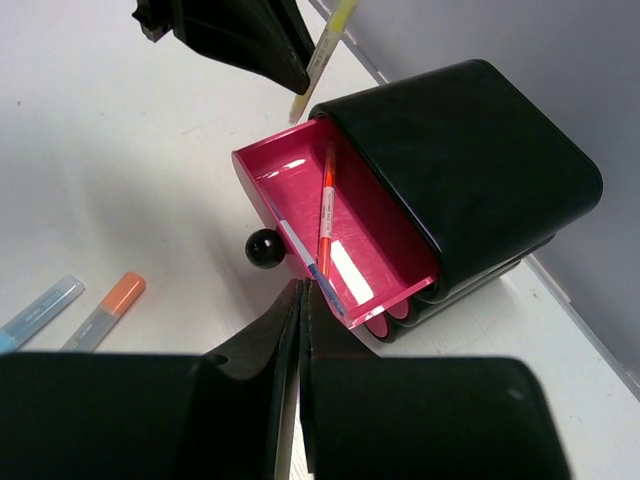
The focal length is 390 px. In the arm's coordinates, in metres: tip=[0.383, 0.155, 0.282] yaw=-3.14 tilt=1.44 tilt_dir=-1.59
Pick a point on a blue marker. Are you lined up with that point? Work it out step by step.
Blue marker: pixel (52, 302)
Where the gripper would land, going straight down: (265, 406)
Error right in the picture ≈ -0.213 m
Error up in the picture ≈ 0.083 m
Picture right, in the arm's axes = (cos(yaw), sin(yaw)) = (cos(-3.14), sin(-3.14)) = (-1.000, -0.002)
Picture up, in the arm's axes = (-sin(yaw), cos(yaw)) = (0.002, -1.000)
Move = error right × picture right + error up × picture up = -0.213 × (-1.000, -0.002) + 0.083 × (0.002, -1.000) = (0.213, -0.083) m
Target = tip + move = (0.383, 0.155) + (0.213, -0.083) = (0.596, 0.072) m
Distance to move = √(0.213² + (-0.083)²) = 0.229 m
Lined up (within 0.02 m)? 0.229 ≥ 0.02, so no
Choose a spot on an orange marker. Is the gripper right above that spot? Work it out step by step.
Orange marker: pixel (87, 337)
Where the gripper would land, going straight down: (265, 406)
Error right in the picture ≈ -0.171 m
Error up in the picture ≈ 0.051 m
Picture right, in the arm's axes = (cos(yaw), sin(yaw)) = (cos(-3.14), sin(-3.14)) = (-1.000, -0.002)
Picture up, in the arm's axes = (-sin(yaw), cos(yaw)) = (0.002, -1.000)
Move = error right × picture right + error up × picture up = -0.171 × (-1.000, -0.002) + 0.051 × (0.002, -1.000) = (0.171, -0.051) m
Target = tip + move = (0.383, 0.155) + (0.171, -0.051) = (0.554, 0.104) m
Distance to move = √(0.171² + (-0.051)²) = 0.178 m
Lined up (within 0.02 m)? 0.178 ≥ 0.02, so no
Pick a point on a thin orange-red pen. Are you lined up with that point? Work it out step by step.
Thin orange-red pen: pixel (330, 165)
Where the gripper would land, going straight down: (265, 406)
Error right in the picture ≈ 0.035 m
Error up in the picture ≈ 0.178 m
Picture right, in the arm's axes = (cos(yaw), sin(yaw)) = (cos(-3.14), sin(-3.14)) = (-1.000, -0.002)
Picture up, in the arm's axes = (-sin(yaw), cos(yaw)) = (0.002, -1.000)
Move = error right × picture right + error up × picture up = 0.035 × (-1.000, -0.002) + 0.178 × (0.002, -1.000) = (-0.035, -0.178) m
Target = tip + move = (0.383, 0.155) + (-0.035, -0.178) = (0.348, -0.023) m
Distance to move = √((-0.035)² + (-0.178)²) = 0.181 m
Lined up (within 0.02 m)? 0.181 ≥ 0.02, so no
